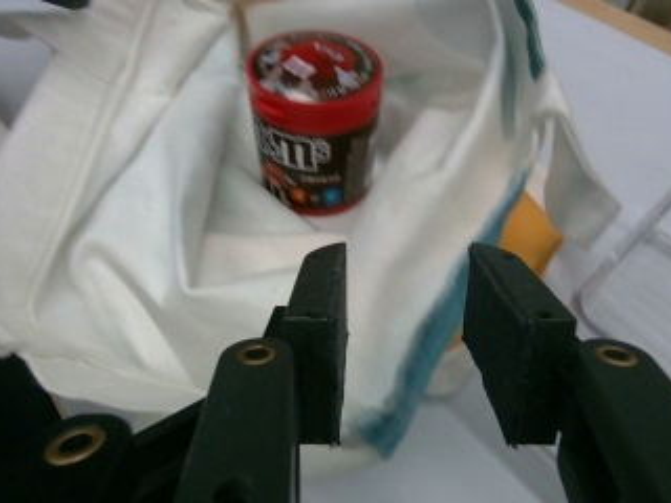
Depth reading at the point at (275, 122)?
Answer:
~8.2 in
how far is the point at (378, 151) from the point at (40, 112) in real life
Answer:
~6.9 in
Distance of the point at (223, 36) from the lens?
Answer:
~11.9 in
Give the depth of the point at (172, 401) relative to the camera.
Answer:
~7.0 in
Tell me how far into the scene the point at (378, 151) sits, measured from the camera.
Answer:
~10.7 in
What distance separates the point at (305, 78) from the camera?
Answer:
~8.0 in
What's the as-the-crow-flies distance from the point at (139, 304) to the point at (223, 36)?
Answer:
~7.6 in
